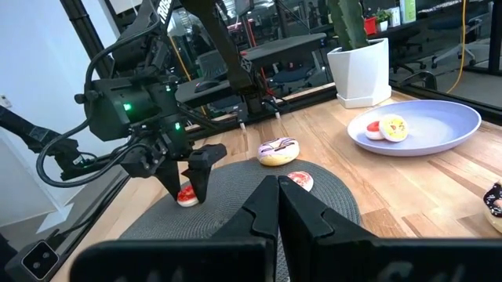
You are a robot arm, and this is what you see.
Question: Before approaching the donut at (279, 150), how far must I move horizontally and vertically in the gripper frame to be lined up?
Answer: right by 3.3 cm, down by 12.4 cm

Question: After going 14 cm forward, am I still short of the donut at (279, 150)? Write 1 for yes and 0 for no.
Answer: 1

